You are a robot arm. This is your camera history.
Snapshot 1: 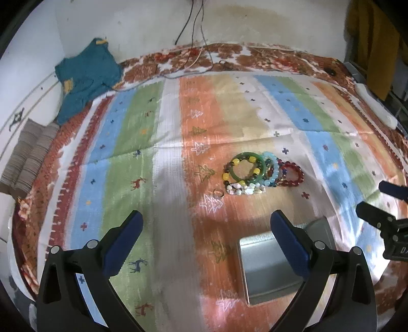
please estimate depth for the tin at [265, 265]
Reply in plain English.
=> The depth of the tin at [265, 265] is 20.0 centimeters.
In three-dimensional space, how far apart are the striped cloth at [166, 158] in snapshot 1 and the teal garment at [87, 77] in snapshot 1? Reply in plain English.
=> The teal garment at [87, 77] in snapshot 1 lies at a distance from the striped cloth at [166, 158] in snapshot 1 of about 73.8 centimeters.
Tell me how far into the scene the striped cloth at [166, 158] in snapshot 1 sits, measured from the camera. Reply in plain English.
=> Measured from the camera, the striped cloth at [166, 158] in snapshot 1 is 32.7 centimeters away.
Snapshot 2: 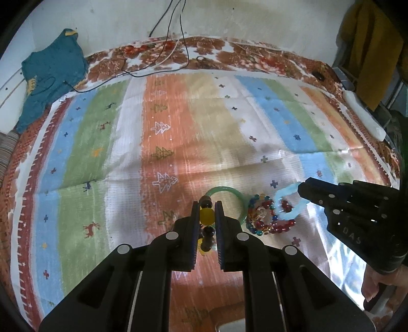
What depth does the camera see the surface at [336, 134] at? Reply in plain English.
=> The surface at [336, 134] sits 41.1 centimeters from the camera.
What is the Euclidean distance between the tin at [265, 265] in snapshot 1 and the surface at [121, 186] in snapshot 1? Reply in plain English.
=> In the real scene, the tin at [265, 265] in snapshot 1 and the surface at [121, 186] in snapshot 1 are separated by 31.0 centimeters, point to point.
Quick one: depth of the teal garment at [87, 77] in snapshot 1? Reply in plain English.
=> The scene depth at the teal garment at [87, 77] in snapshot 1 is 53.3 centimeters.
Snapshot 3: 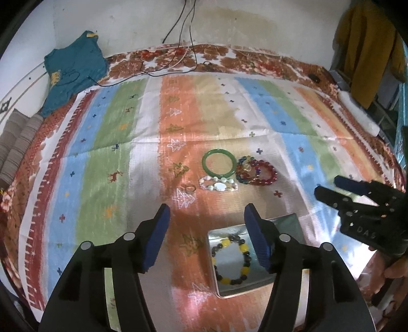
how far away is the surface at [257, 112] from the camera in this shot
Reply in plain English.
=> Seen from the camera, the surface at [257, 112] lies at a depth of 45.6 centimeters.
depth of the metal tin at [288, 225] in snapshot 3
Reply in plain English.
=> Looking through the camera, the metal tin at [288, 225] in snapshot 3 is about 21.5 centimeters away.
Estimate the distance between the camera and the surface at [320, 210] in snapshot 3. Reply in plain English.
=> Seen from the camera, the surface at [320, 210] in snapshot 3 lies at a depth of 27.4 centimeters.
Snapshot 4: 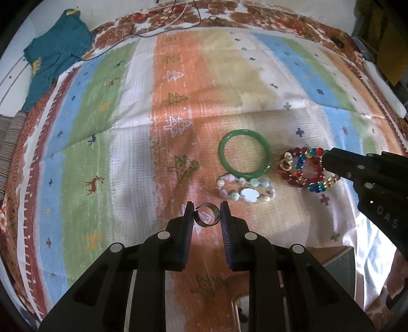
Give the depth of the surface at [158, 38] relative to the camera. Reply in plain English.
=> The surface at [158, 38] sits 34.0 centimeters from the camera.
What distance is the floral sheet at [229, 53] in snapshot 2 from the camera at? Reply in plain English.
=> From the lens, the floral sheet at [229, 53] in snapshot 2 is about 60.1 centimeters away.
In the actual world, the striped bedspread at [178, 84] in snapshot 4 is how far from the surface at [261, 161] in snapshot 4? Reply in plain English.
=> As the crow flies, the striped bedspread at [178, 84] in snapshot 4 to the surface at [261, 161] in snapshot 4 is 19.9 centimeters.
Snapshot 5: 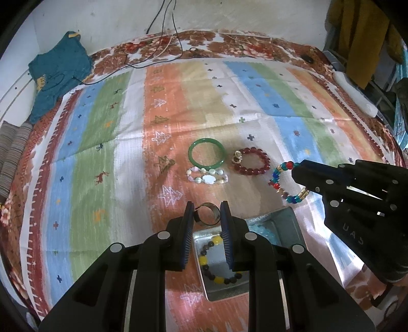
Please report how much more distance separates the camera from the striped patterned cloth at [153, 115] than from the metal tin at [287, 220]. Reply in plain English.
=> The striped patterned cloth at [153, 115] is more remote from the camera than the metal tin at [287, 220] by 16.3 centimeters.
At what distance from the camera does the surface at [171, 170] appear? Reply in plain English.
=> The distance from the camera to the surface at [171, 170] comes out to 28.3 centimeters.
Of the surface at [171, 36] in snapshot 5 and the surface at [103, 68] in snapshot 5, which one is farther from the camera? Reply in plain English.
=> Given the surface at [103, 68] in snapshot 5 and the surface at [171, 36] in snapshot 5, the farther one from the lens is the surface at [171, 36] in snapshot 5.
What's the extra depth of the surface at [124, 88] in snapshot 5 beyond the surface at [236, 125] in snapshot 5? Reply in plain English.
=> From the camera, the surface at [124, 88] in snapshot 5 is more distant than the surface at [236, 125] in snapshot 5 by 7.2 centimeters.
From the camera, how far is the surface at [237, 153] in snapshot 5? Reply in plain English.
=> Seen from the camera, the surface at [237, 153] in snapshot 5 lies at a depth of 30.9 centimeters.
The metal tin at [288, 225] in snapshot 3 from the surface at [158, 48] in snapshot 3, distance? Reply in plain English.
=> The metal tin at [288, 225] in snapshot 3 and the surface at [158, 48] in snapshot 3 are 103.7 centimeters apart.
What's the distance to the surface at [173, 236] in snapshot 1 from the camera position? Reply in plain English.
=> Measured from the camera, the surface at [173, 236] in snapshot 1 is 23.1 centimeters away.
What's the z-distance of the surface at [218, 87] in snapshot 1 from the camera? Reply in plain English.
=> Seen from the camera, the surface at [218, 87] in snapshot 1 lies at a depth of 50.5 centimeters.
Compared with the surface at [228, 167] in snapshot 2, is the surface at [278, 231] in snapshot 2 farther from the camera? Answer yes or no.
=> No
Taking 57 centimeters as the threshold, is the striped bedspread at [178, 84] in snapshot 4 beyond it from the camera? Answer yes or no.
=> No
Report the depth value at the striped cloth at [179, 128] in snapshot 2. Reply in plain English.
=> The distance from the camera to the striped cloth at [179, 128] in snapshot 2 is 32.3 centimeters.
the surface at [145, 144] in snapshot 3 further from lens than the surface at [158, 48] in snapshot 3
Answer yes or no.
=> No
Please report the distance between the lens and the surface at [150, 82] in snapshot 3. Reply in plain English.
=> The camera is separated from the surface at [150, 82] in snapshot 3 by 52.1 centimeters.
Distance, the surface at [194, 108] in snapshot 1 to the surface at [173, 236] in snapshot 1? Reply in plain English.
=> From the surface at [194, 108] in snapshot 1 to the surface at [173, 236] in snapshot 1 it is 35.1 centimeters.
